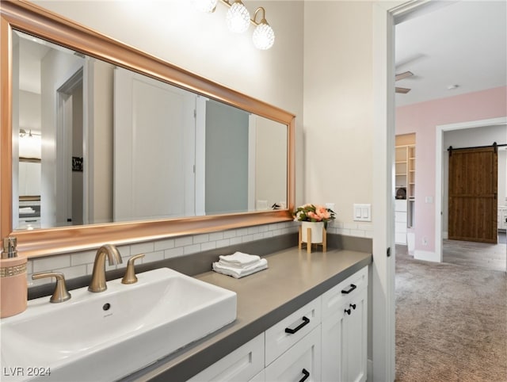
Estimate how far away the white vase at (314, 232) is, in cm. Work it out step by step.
Opposite edges: (301, 226), (324, 226)
Real size ≈ 15.1 cm
Size in the image = 324 − 301 = 23 px
Focal length ≈ 270 px
Depth = focal length × real size ÷ size in the image = 270 × 15.1 ÷ 23 = 177.3 cm
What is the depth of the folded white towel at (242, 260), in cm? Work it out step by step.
Opposite edges: (219, 255), (256, 262)
Real size ≈ 17.8 cm
Size in the image = √((256 − 219)² + (262 − 255)²) = 38 px
Depth = focal length × real size ÷ size in the image = 270 × 17.8 ÷ 38 = 126.5 cm
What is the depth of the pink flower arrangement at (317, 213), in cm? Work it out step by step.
Opposite edges: (294, 212), (335, 213)
Real size ≈ 27.0 cm
Size in the image = √((335 − 294)² + (213 − 212)²) = 41 px
Depth = focal length × real size ÷ size in the image = 270 × 27.0 ÷ 41 = 177.8 cm
